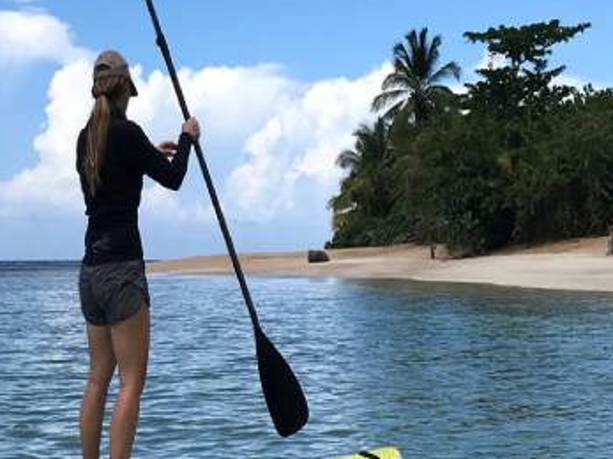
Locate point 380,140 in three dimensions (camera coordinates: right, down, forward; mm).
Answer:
(4976, -6011, 72516)

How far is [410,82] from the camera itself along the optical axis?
64.7 meters

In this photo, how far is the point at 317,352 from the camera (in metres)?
18.6

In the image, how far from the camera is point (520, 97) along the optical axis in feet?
179

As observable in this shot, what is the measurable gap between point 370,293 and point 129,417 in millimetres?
31161

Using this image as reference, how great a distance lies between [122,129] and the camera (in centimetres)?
599

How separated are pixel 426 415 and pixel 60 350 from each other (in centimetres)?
1092

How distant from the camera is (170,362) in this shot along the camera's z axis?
56.6 ft

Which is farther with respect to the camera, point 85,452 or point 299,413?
point 299,413

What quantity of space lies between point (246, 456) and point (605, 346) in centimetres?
1001

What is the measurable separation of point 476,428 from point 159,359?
324 inches

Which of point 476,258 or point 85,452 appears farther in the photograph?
point 476,258

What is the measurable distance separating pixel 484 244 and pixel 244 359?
120 ft

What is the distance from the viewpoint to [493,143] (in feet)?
167

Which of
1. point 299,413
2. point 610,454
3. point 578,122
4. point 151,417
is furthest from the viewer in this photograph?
point 578,122

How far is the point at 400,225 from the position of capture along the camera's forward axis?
229 ft

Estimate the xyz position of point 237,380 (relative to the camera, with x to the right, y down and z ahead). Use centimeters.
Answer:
(-98, 215, 1491)

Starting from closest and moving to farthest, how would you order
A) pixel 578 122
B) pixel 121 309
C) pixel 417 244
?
pixel 121 309 → pixel 578 122 → pixel 417 244

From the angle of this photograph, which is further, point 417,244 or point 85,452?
point 417,244

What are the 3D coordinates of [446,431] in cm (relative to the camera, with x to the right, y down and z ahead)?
(140, 203, 1064)

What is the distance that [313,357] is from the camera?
17.8 m

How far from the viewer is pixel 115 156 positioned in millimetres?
6023

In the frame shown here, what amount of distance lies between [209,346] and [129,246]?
562 inches
